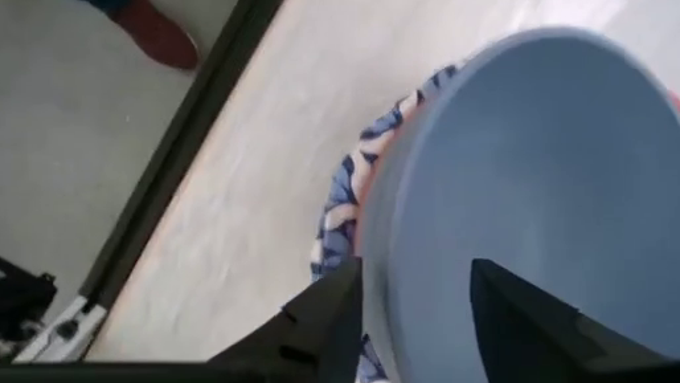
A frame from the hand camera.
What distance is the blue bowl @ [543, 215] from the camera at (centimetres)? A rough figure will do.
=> The camera is separated from the blue bowl @ [543, 215] by 18 cm.
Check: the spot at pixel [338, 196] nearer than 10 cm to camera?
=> Nope
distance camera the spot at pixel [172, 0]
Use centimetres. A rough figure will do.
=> Seen from the camera, the spot at pixel [172, 0] lies at a depth of 105 cm.
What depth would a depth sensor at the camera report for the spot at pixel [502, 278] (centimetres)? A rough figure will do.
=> The spot at pixel [502, 278] is at a depth of 9 cm.
